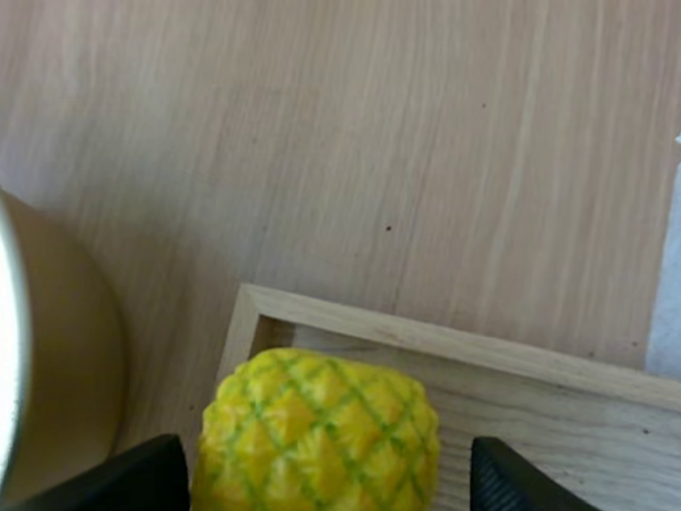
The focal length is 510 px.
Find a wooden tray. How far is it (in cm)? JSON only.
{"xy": [488, 353], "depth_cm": 14.2}
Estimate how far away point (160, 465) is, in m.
0.10
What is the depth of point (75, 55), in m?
0.20
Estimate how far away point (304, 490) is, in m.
0.10
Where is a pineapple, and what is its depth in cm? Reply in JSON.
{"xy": [314, 476], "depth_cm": 10.1}
